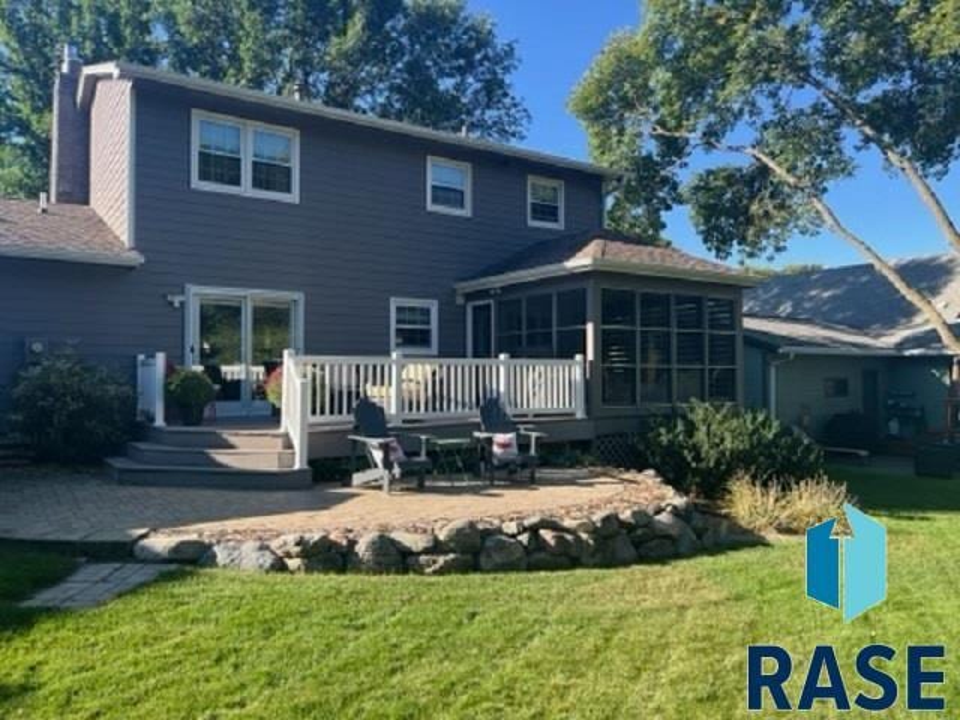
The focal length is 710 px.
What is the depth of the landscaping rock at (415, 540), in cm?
602.7
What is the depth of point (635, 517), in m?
7.061
